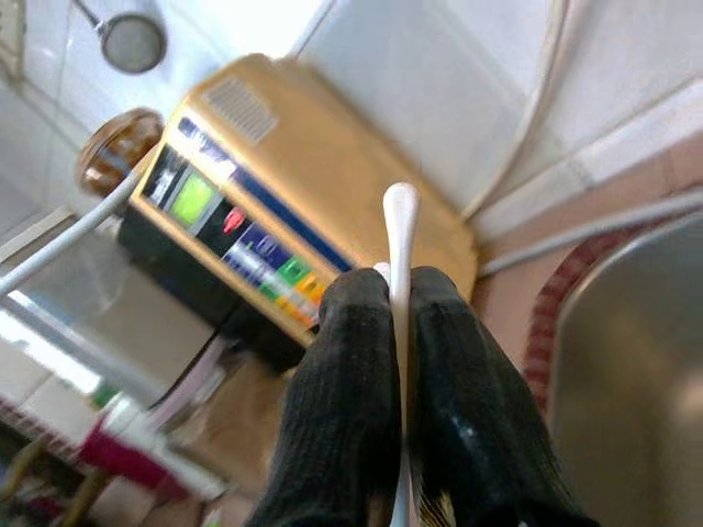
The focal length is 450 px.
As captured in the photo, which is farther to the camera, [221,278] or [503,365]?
[221,278]

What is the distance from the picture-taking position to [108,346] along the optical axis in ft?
1.406

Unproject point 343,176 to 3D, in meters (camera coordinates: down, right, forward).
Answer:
(-0.066, -0.004, 0.346)

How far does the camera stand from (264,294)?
1.299 ft

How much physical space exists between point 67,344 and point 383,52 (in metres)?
0.422

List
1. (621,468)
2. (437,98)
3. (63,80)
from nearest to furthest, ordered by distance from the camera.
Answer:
(621,468), (437,98), (63,80)

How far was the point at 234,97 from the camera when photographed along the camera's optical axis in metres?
0.315

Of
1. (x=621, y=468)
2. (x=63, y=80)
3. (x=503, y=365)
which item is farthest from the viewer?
(x=63, y=80)

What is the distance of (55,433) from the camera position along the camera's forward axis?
29.32 inches

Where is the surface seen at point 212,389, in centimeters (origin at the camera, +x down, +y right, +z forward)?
(12.7, -13.3, 42.9)

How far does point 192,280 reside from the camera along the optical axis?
43.4cm

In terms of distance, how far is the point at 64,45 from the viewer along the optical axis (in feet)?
1.790

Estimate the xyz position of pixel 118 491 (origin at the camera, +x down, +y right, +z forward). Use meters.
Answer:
(0.396, -0.393, 0.748)

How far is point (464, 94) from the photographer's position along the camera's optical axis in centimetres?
38.5

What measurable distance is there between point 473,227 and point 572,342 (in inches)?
6.93

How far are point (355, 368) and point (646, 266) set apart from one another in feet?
1.087

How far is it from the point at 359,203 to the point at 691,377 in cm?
28.7

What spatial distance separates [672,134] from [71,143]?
0.775 meters

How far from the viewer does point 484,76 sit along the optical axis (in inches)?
14.47

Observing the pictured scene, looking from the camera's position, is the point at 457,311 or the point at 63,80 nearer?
the point at 457,311

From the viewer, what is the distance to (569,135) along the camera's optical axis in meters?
0.368

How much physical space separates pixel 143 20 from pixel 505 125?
386 mm

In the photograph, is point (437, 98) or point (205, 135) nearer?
point (205, 135)
